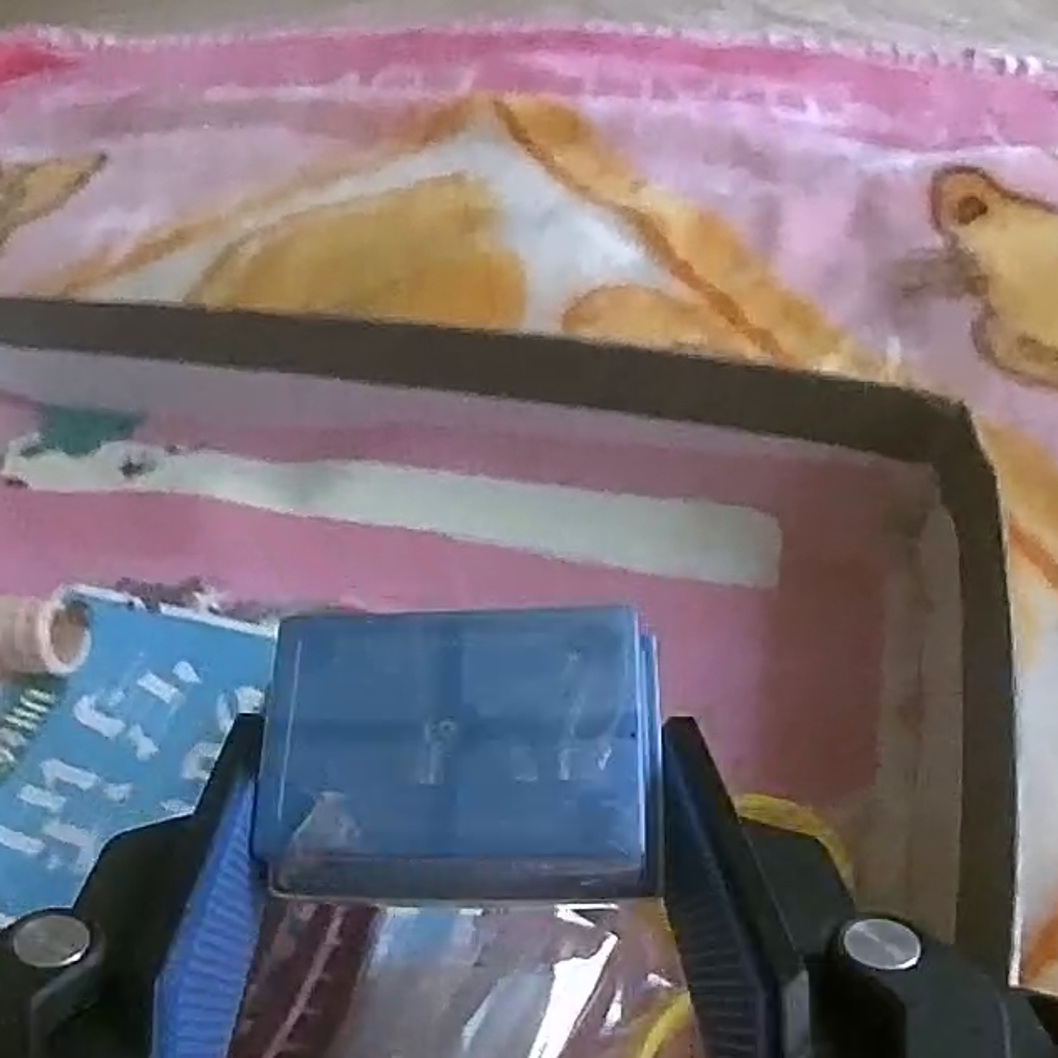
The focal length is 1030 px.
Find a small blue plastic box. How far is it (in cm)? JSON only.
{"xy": [441, 754], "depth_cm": 10.2}
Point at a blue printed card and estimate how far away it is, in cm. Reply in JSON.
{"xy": [106, 747], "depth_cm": 19.9}
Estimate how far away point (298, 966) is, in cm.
14.9
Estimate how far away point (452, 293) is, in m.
0.336
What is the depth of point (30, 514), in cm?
26.5
